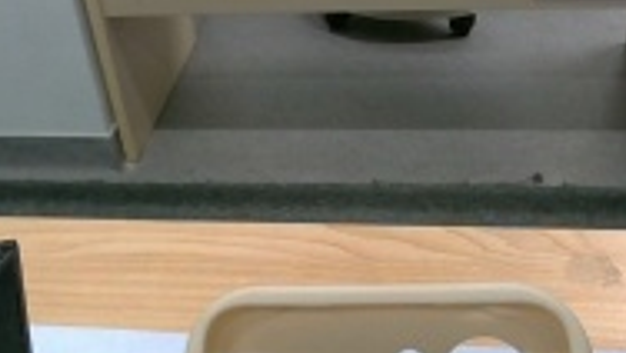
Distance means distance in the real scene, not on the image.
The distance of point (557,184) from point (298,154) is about fifty-three centimetres.
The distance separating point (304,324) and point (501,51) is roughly one hundred eighty-four centimetres.
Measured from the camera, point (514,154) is one hundred fifty-one centimetres away.
